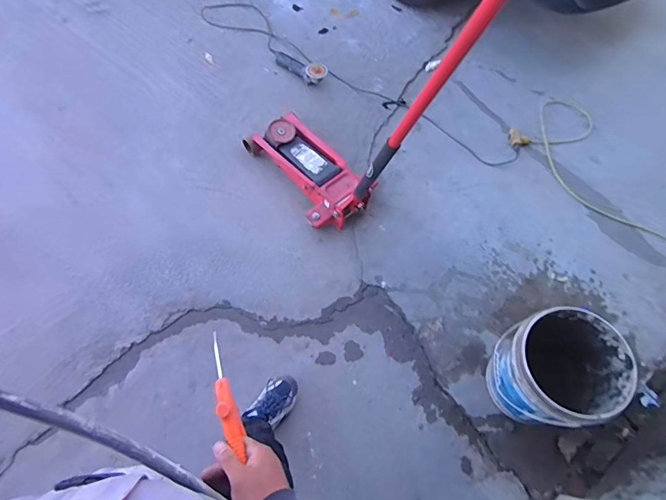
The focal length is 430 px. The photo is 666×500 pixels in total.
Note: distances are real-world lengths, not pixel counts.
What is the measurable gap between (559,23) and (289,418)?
7.481 ft

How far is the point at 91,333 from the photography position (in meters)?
1.46

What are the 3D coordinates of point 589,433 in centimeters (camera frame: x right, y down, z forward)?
(80.6, 57.5, 134.2)

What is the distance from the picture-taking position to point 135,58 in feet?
6.65

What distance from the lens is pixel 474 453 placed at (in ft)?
4.47

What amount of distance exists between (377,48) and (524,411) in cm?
176.1

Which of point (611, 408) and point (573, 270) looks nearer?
point (611, 408)

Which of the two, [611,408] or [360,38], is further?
[360,38]

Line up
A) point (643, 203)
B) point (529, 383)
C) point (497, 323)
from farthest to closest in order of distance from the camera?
point (643, 203)
point (497, 323)
point (529, 383)

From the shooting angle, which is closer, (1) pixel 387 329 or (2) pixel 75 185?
(1) pixel 387 329

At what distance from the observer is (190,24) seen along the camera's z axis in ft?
6.95

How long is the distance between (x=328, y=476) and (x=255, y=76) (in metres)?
1.67

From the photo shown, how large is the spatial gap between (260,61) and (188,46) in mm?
373

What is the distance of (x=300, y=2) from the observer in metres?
2.25

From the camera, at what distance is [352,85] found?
1.95m

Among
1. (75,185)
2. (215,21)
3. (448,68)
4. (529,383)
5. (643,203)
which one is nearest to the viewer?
(448,68)

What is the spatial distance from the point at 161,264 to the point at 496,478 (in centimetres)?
133.4

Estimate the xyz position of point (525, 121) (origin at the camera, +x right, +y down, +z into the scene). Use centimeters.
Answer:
(88.4, -58.8, 197.0)

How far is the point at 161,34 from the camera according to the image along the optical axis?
209.6cm

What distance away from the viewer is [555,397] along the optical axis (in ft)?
4.75

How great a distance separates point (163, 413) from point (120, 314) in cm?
38.1

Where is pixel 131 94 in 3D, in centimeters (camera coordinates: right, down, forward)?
(-90.1, -69.6, 191.8)

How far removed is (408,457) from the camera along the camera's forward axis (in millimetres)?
1352
